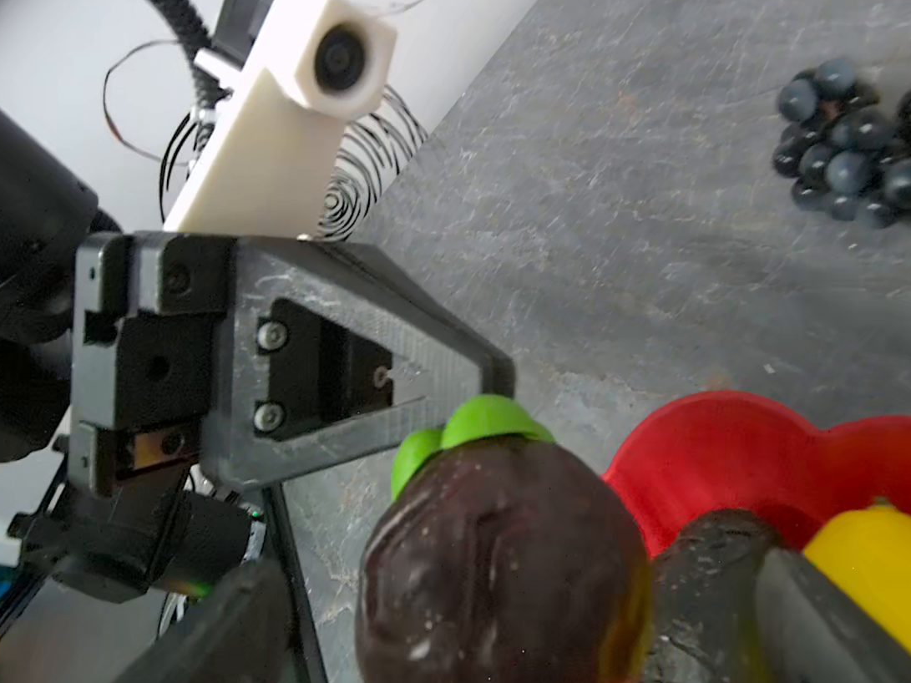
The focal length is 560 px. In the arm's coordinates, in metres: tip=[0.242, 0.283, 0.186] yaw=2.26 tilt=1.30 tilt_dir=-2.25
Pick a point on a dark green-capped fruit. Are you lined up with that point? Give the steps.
Dark green-capped fruit: pixel (501, 619)
Spot straight below the gripper: (524, 583)
Offset right in the image ≈ -0.004 m
Offset up in the image ≈ -0.005 m
Image right, in the arm's axes = (cos(yaw), sin(yaw)) = (cos(2.26), sin(2.26)) = (-0.636, 0.772)
Image up, in the arm's axes = (-sin(yaw), cos(yaw)) = (-0.772, -0.636)
Move = offset right * image right + offset up * image up = -0.004 * (-0.636, 0.772) + (-0.005) * (-0.772, -0.636) = (0.006, 0.000) m
Target = tip + move = (0.242, 0.283) + (0.006, 0.000) = (0.248, 0.283) m
Distance to move = sqrt(0.006^2 + 0.000^2) = 0.006 m
Lined up (within 0.02 m)? 0.006 < 0.02, so yes
